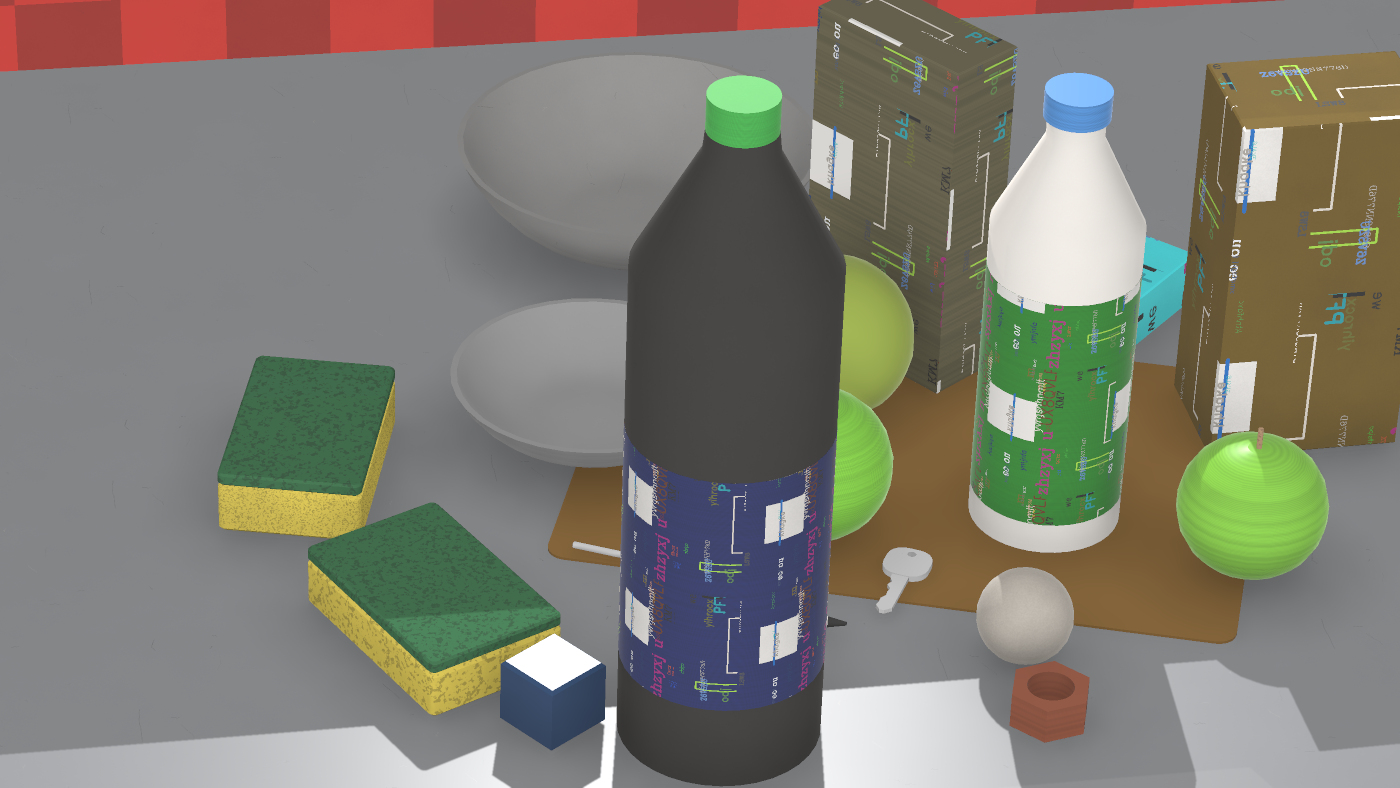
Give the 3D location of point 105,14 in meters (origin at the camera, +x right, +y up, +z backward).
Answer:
(-0.326, 0.208, -2.595)

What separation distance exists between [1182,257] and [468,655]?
476 millimetres

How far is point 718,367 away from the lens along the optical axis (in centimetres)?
188.6

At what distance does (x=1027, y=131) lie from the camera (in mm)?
2471

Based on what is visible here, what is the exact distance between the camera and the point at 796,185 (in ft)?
6.185

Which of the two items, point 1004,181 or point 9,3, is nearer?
point 1004,181

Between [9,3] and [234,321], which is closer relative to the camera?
[234,321]

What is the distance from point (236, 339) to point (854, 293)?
0.307 m

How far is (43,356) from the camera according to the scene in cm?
226.3

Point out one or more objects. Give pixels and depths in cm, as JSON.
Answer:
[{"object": "sponge", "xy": [306, 447], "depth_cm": 214.9}]

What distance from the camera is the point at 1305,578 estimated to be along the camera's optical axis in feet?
7.026

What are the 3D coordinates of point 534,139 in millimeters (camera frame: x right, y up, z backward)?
(-84, 129, -2406)

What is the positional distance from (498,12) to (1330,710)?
77.7cm

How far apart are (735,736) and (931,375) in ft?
1.053

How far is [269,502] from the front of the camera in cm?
213.5

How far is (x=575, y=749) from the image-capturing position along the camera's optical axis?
202.0cm

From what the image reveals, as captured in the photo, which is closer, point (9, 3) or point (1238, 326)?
point (1238, 326)

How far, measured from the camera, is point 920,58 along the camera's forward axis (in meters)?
2.175
